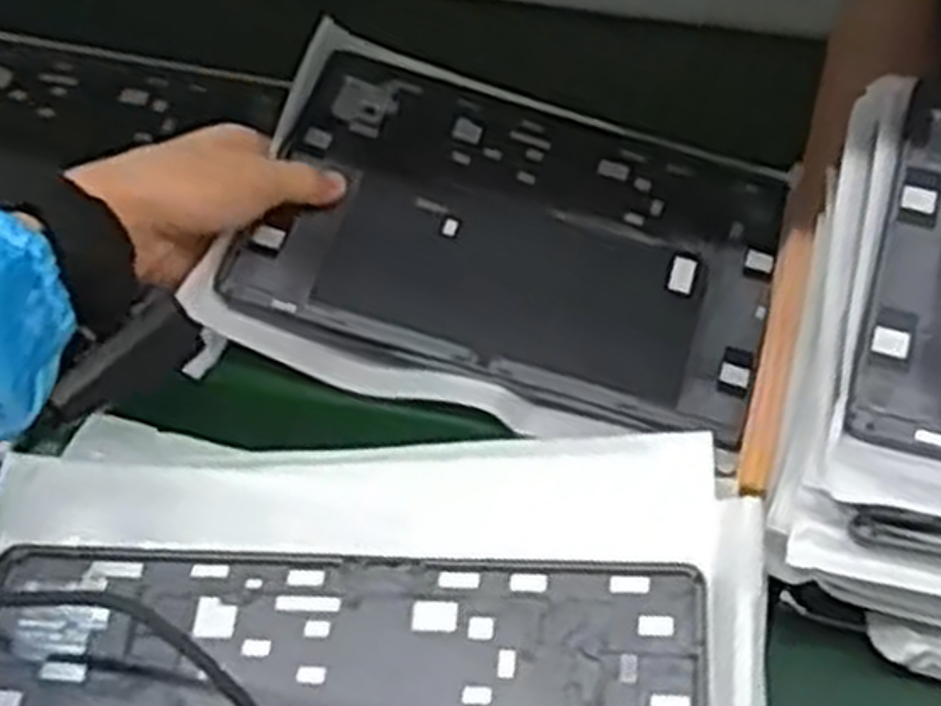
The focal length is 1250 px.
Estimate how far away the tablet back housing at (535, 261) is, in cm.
61.7
